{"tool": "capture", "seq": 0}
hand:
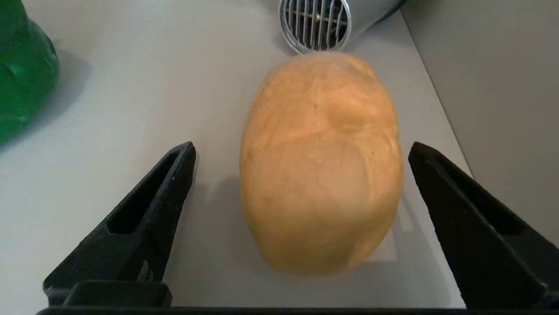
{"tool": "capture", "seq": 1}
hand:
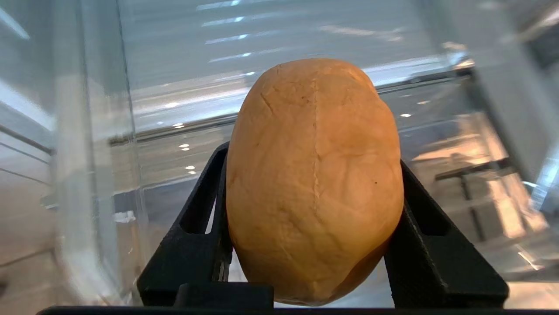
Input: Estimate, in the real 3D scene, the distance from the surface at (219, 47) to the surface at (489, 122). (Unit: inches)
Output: 13.1 inches
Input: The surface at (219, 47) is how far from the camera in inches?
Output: 12.4 inches
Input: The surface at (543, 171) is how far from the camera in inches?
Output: 11.6 inches
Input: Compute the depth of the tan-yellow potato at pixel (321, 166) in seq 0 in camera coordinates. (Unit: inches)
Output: 3.0 inches
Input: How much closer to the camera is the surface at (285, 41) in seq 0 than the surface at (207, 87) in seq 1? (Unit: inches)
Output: 4.8 inches
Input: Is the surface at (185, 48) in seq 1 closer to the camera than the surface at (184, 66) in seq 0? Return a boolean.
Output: false
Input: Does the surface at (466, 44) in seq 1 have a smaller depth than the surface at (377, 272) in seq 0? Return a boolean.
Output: false
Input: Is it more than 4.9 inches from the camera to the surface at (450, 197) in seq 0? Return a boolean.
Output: false
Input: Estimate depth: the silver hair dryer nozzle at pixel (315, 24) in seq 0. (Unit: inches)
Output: 7.1 inches
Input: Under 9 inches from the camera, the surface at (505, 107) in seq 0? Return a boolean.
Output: true
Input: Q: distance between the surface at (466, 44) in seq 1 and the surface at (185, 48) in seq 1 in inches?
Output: 13.0 inches
